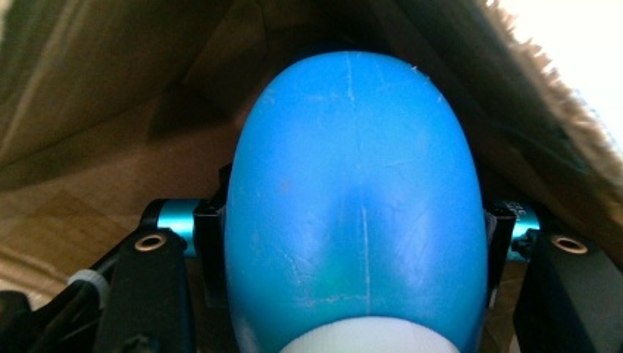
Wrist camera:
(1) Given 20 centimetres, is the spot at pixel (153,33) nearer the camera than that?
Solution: yep
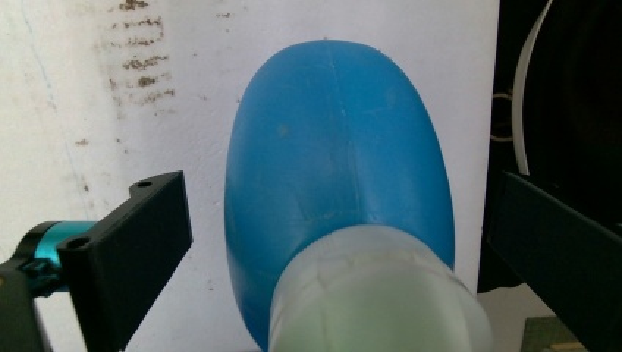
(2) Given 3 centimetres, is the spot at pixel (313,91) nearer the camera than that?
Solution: nope
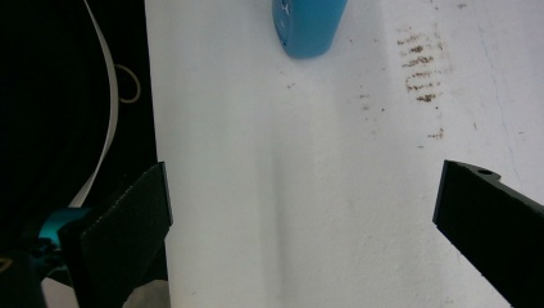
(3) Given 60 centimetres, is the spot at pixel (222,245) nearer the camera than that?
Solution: yep
